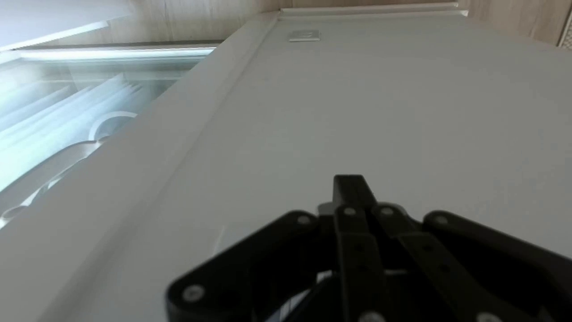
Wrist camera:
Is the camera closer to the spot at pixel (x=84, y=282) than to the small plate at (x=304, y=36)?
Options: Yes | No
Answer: Yes
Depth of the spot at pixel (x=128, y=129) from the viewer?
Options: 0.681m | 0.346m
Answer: 0.346m
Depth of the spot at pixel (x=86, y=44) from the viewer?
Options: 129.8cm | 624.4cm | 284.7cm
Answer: 129.8cm
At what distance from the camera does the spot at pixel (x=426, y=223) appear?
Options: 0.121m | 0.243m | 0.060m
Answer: 0.121m
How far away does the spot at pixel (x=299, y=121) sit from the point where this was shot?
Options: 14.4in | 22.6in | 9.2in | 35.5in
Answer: 14.4in
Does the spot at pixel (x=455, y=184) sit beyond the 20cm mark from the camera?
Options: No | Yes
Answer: Yes
